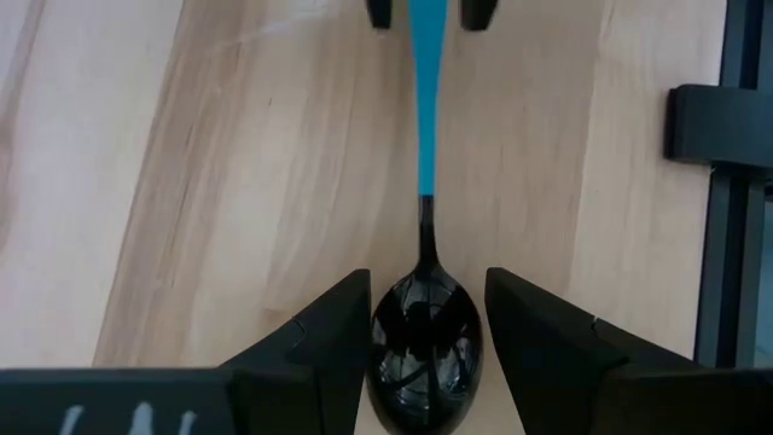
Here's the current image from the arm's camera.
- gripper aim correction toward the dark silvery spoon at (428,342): right by 0.0 cm and down by 1.1 cm
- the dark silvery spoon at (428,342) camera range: 10.5 cm
